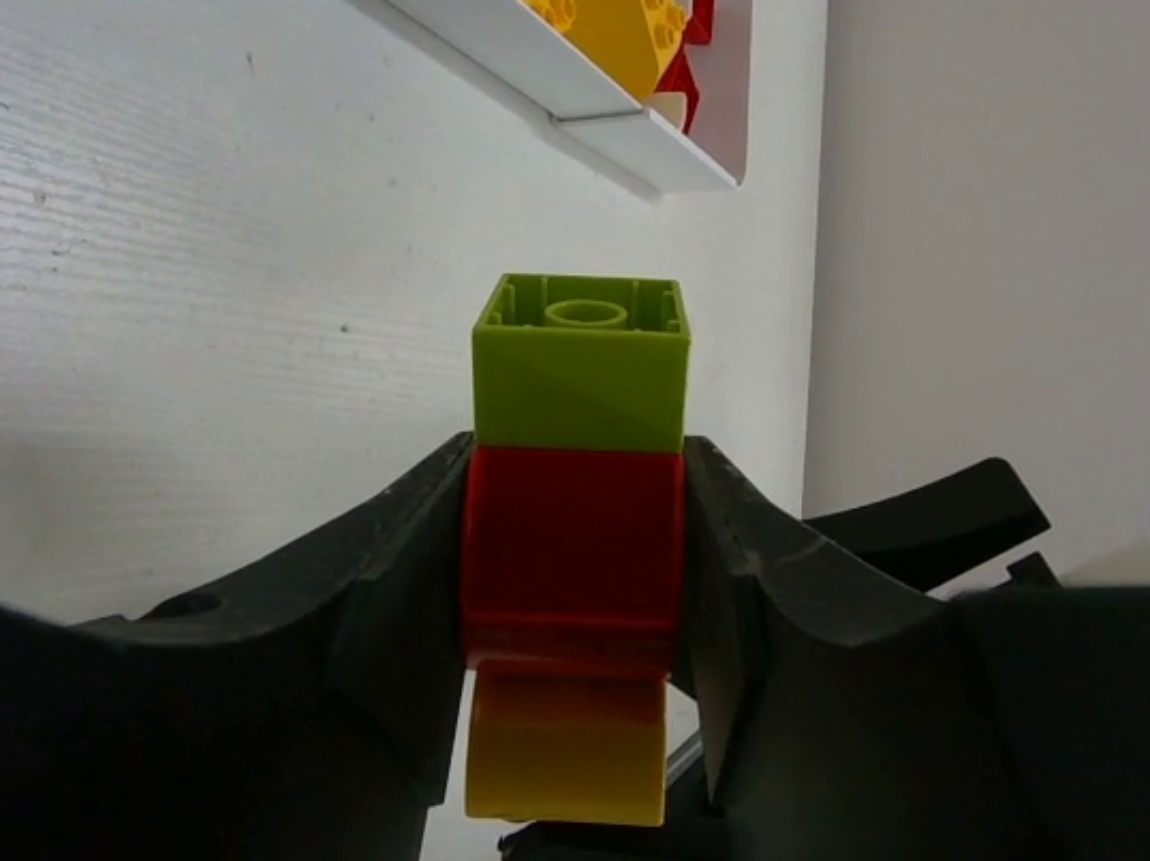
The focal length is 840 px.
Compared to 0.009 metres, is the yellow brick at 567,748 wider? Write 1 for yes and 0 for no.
1
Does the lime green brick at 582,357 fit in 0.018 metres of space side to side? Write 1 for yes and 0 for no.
0
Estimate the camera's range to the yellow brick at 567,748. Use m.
about 0.131 metres
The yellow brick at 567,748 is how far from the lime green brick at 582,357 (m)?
about 0.062 metres
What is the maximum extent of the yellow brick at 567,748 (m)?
about 0.031 metres
